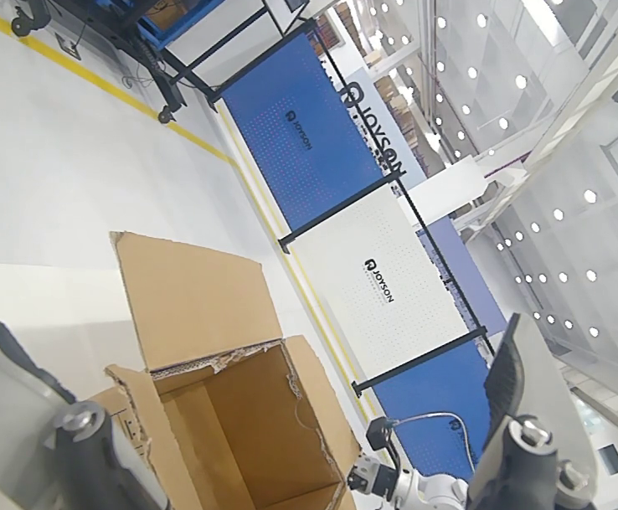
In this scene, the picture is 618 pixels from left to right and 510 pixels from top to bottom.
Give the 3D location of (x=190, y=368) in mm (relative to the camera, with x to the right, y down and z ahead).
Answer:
(-114, 108, 377)

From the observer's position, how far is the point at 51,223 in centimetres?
136.1

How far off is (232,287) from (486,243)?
7685mm

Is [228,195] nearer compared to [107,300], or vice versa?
[107,300]

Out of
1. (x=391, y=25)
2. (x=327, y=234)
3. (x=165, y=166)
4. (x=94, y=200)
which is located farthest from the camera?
(x=391, y=25)

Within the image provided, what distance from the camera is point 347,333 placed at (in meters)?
3.365

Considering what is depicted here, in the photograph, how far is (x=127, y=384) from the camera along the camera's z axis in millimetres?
299

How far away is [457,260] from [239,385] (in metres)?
5.202

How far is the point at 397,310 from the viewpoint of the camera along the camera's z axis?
322.6 cm

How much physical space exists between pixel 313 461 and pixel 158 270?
382 millimetres

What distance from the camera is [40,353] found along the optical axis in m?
0.410

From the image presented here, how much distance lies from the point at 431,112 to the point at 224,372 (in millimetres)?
7339

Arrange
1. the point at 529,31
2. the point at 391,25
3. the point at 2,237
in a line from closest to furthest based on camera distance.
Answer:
the point at 2,237, the point at 529,31, the point at 391,25

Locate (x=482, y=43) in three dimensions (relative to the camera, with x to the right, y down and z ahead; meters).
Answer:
(2.518, -3.053, 6.016)

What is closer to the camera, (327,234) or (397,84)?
(327,234)

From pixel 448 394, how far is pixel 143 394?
3.221 metres

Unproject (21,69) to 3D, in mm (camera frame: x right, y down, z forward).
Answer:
(-1144, -738, 1646)

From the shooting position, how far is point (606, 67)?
4.303 meters

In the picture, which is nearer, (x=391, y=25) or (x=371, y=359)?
(x=371, y=359)

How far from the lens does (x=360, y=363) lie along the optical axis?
3340 mm

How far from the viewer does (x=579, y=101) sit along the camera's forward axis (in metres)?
4.793

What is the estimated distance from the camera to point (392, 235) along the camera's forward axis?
324.5 cm

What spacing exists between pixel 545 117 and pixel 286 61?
410.9 centimetres
